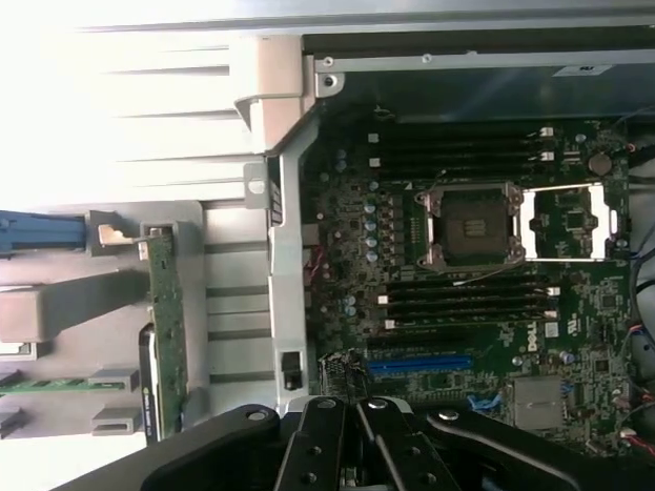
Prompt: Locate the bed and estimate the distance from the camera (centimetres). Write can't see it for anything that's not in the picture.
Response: can't see it

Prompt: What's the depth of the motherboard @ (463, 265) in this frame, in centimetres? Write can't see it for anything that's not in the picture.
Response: 36.1 centimeters

